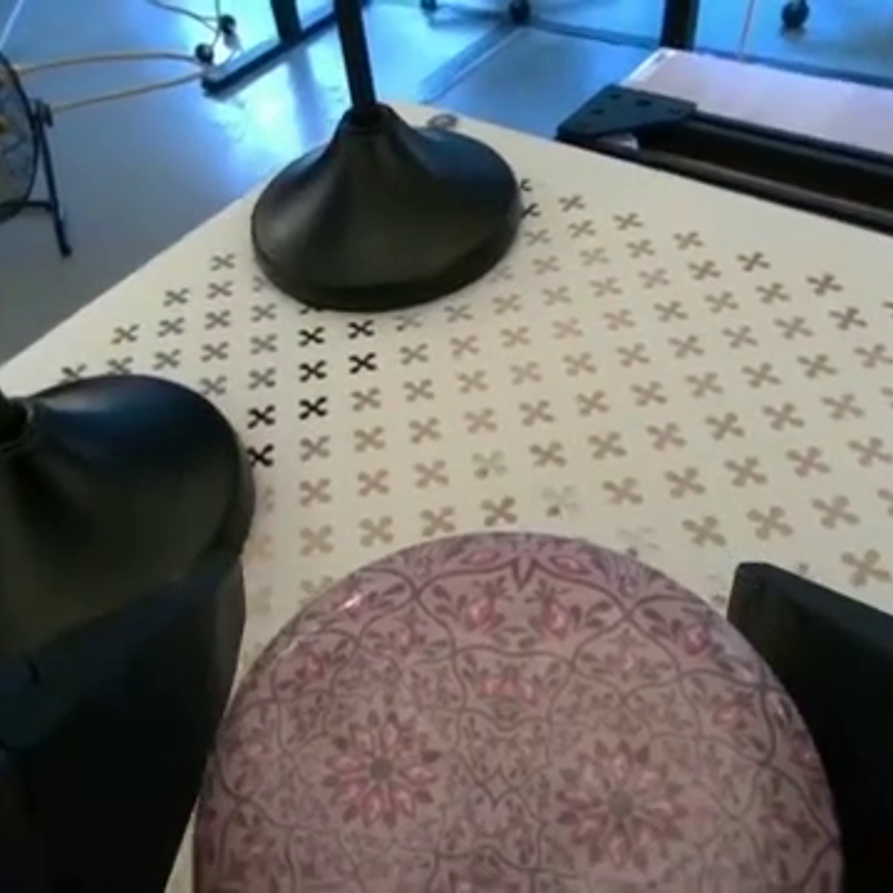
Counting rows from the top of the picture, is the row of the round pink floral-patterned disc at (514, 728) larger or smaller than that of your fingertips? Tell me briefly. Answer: The row number is larger for the round pink floral-patterned disc at (514, 728).
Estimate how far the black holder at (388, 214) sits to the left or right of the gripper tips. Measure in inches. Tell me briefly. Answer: 0.6 inches to the left, roughly.
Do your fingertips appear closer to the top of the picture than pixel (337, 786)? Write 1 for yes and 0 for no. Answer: 1.
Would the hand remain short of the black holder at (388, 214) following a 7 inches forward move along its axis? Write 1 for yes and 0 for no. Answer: 0
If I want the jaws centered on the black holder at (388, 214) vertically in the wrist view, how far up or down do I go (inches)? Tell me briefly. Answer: Approximately 1.7 inches up.
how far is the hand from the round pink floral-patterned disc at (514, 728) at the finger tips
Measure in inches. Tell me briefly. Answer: roughly 1.3 inches
